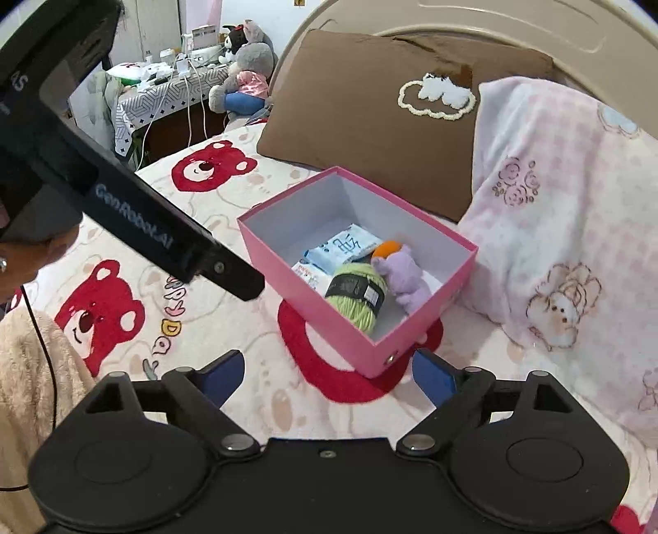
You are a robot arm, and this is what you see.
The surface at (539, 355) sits 13 inches from the camera.
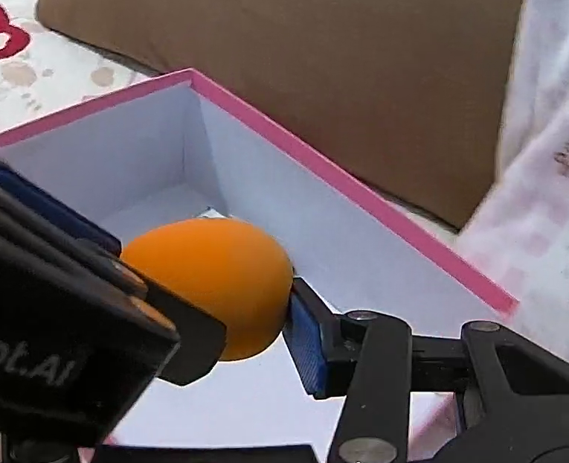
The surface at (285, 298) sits 5 inches from the camera.
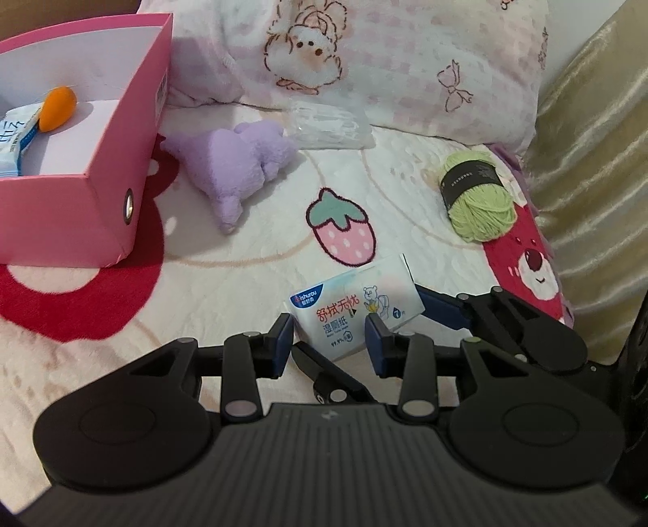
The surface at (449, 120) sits 15 inches from the camera.
